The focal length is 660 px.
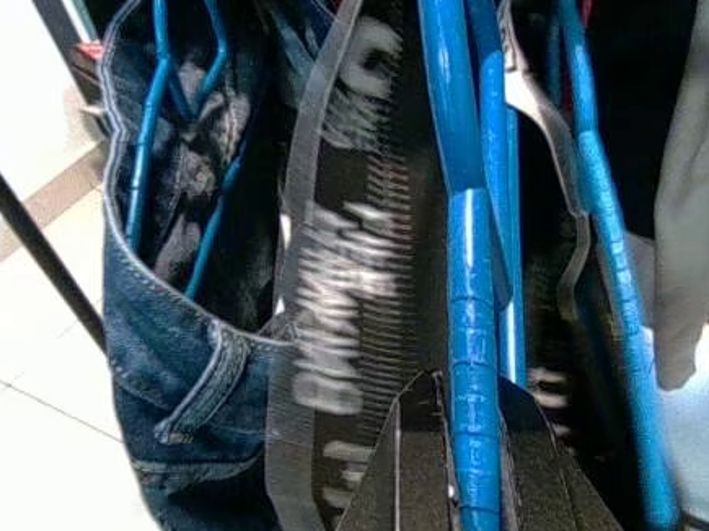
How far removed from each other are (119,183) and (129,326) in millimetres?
58

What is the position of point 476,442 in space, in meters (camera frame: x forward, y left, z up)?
(0.077, -0.015, -0.021)

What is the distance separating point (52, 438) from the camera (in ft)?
3.593

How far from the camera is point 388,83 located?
141 millimetres

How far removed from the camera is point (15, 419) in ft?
3.728

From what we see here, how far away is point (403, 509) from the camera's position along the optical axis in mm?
72

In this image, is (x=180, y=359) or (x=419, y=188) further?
(x=180, y=359)

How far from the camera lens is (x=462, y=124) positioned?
100mm

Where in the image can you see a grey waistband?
(356, 297)

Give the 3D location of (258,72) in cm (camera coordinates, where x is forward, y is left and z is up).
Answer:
(31.9, 4.5, 9.1)

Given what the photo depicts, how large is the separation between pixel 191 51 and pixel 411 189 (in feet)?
0.655

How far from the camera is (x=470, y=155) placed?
0.100 metres

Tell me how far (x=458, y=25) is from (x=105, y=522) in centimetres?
105.2

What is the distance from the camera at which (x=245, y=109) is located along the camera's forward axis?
316mm

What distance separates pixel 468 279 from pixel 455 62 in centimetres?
3.3

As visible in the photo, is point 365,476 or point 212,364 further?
point 212,364

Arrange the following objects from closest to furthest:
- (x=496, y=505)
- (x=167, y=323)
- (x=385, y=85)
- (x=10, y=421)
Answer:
(x=496, y=505) < (x=385, y=85) < (x=167, y=323) < (x=10, y=421)

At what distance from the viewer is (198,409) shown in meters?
0.261
